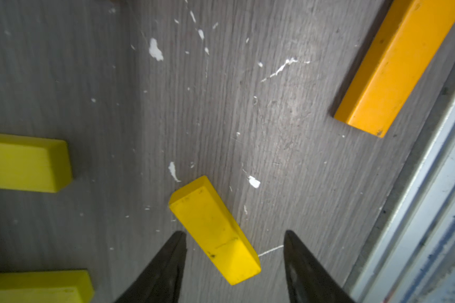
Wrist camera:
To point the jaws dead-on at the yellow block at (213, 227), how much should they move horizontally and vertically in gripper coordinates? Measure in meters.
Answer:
0.012 m left / 0.020 m down
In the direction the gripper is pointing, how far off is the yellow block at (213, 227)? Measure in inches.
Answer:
approx. 1.0 in
